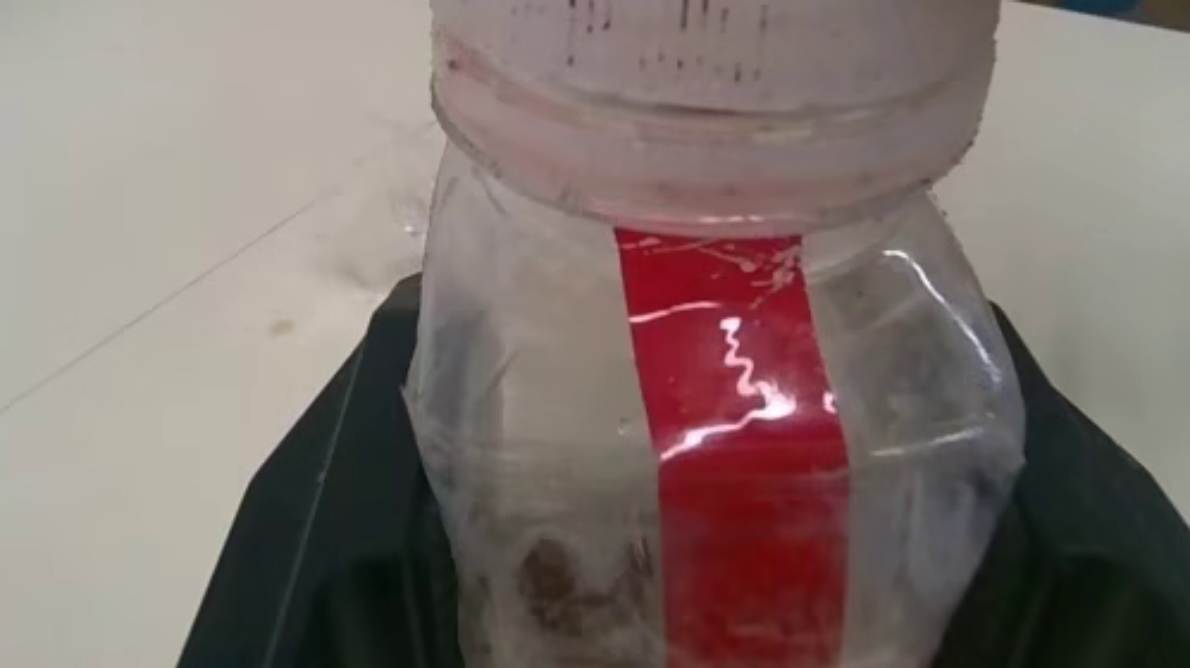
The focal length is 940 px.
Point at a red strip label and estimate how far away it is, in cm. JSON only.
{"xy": [750, 444], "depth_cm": 5.5}
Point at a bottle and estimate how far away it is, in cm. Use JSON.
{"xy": [716, 404], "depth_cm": 5.6}
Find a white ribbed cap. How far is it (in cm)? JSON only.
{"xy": [711, 15], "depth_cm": 5.4}
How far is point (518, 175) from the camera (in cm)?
6.1
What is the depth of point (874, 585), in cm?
5.9
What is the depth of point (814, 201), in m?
0.059
